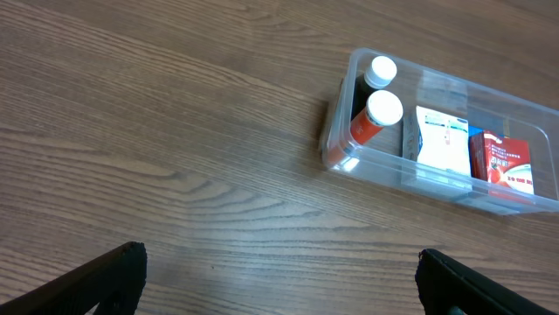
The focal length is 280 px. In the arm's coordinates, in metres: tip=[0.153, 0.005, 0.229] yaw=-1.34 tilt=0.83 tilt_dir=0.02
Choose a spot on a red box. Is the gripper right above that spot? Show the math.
Red box: pixel (500, 153)
Where the gripper would land: (230, 259)
Error right in the image ~ 0.333 m
Error up in the image ~ 0.132 m
Image right, in the arm's axes = (cos(yaw), sin(yaw)) = (cos(-1.34), sin(-1.34)) = (0.229, -0.973)
Image up, in the arm's axes = (-sin(yaw), cos(yaw)) = (0.973, 0.229)
Move = error right * image right + error up * image up = 0.333 * (0.229, -0.973) + 0.132 * (0.973, 0.229) = (0.205, -0.294) m
Target = tip + move = (0.153, 0.005) + (0.205, -0.294) = (0.358, -0.289) m
Length of the move = sqrt(0.205**2 + (-0.294)**2) = 0.358 m
Lined up (within 0.02 m)? 0.358 >= 0.02, so no
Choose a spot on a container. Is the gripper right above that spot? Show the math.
Container: pixel (500, 113)
Where the gripper would land: (230, 259)
Error right in the image ~ 0.341 m
Error up in the image ~ 0.188 m
Image right, in the arm's axes = (cos(yaw), sin(yaw)) = (cos(-1.34), sin(-1.34)) = (0.229, -0.973)
Image up, in the arm's axes = (-sin(yaw), cos(yaw)) = (0.973, 0.229)
Move = error right * image right + error up * image up = 0.341 * (0.229, -0.973) + 0.188 * (0.973, 0.229) = (0.261, -0.289) m
Target = tip + move = (0.153, 0.005) + (0.261, -0.289) = (0.414, -0.284) m
Length of the move = sqrt(0.261**2 + (-0.289)**2) = 0.389 m
Lined up (within 0.02 m)? 0.389 >= 0.02, so no
